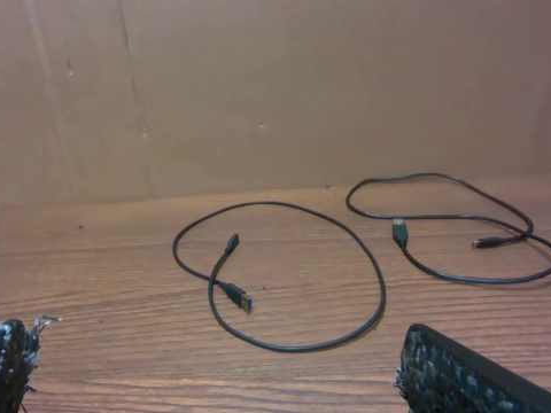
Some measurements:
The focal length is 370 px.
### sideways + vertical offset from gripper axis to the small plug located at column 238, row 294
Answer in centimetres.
right: 1.4 cm, down: 17.3 cm

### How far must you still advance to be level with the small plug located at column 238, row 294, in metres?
approximately 0.241 m

